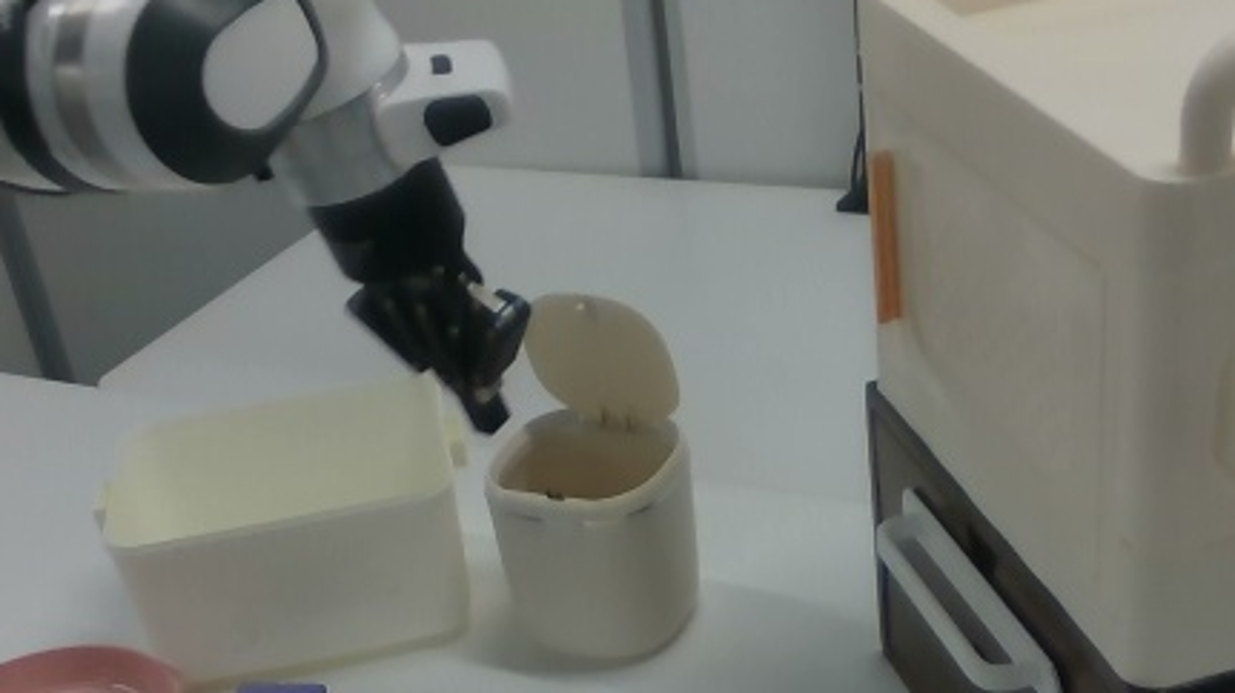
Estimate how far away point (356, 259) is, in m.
0.905
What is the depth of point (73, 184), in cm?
81.2
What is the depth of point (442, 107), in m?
0.857
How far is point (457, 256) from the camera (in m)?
0.917
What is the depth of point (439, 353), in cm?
96.3
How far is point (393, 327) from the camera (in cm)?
99.1
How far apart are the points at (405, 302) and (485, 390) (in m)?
0.070
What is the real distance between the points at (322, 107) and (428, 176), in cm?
7.3
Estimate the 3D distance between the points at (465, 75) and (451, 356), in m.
0.161
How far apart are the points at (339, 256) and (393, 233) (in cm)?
3.9
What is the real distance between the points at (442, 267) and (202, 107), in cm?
19.1
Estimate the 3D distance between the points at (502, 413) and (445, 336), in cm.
7.0
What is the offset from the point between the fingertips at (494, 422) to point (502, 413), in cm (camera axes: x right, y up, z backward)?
0.6, 0.4, 1.6
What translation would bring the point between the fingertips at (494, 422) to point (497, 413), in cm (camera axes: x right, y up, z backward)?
0.3, 0.3, 1.9
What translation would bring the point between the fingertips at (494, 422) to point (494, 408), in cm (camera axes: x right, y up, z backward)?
0.2, 0.6, 2.2
